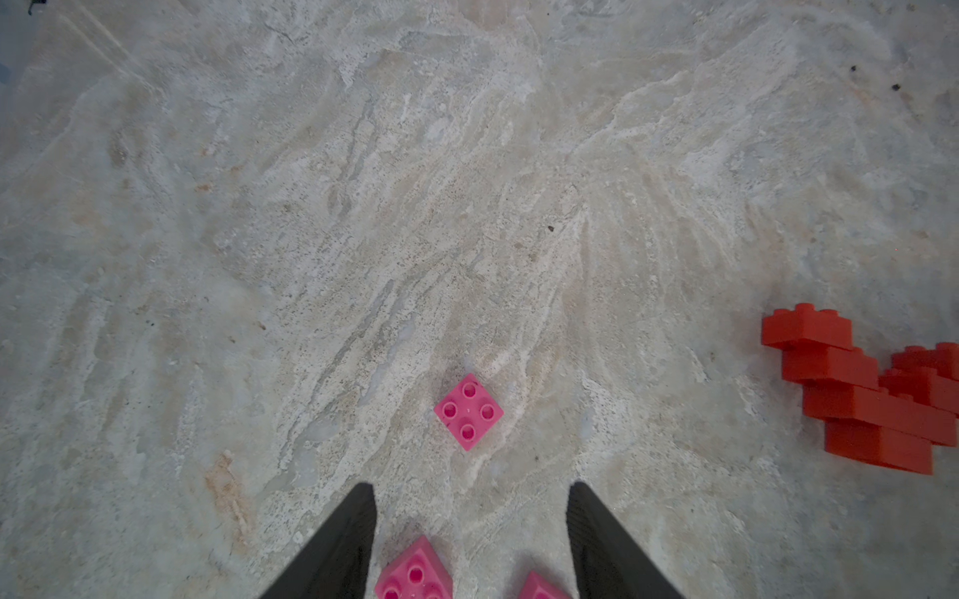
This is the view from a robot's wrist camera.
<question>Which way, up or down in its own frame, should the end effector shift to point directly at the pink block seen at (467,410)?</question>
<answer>down</answer>
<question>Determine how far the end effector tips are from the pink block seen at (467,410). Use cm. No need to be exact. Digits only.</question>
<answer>11</answer>
